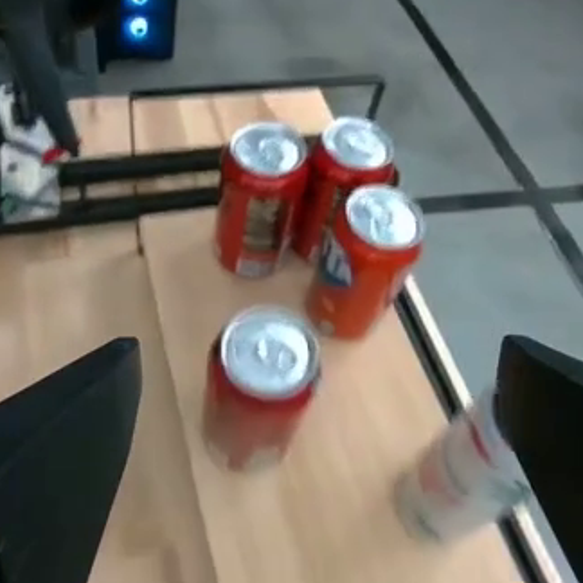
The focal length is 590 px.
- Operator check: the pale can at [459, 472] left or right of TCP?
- I'm going with right.
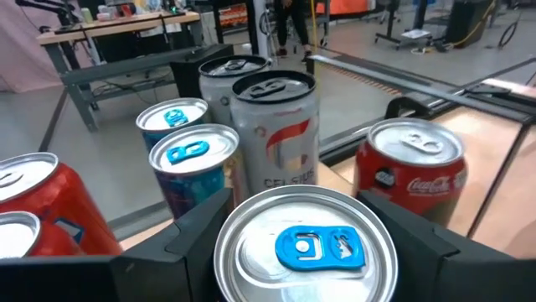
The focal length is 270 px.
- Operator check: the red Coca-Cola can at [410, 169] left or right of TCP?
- I'm going with right.
